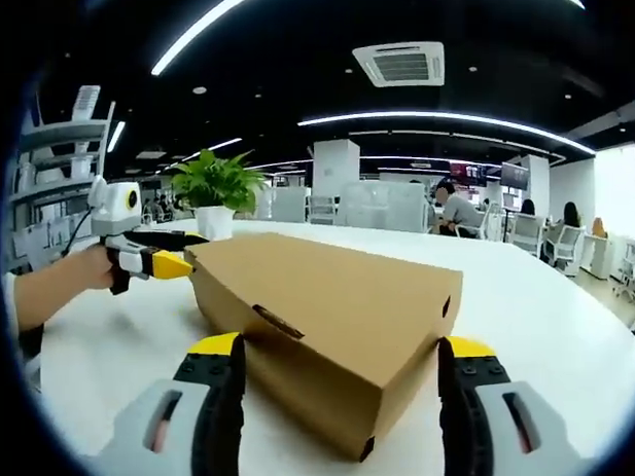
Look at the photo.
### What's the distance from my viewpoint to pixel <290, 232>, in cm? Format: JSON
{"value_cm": 91.1}

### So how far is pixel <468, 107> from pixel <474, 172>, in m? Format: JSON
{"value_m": 1.280}

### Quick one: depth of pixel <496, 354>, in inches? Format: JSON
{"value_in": 5.9}

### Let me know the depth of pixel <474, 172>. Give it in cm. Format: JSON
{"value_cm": 250.0}

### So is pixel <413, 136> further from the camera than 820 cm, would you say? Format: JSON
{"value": false}

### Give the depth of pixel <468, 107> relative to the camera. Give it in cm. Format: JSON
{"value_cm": 251.1}

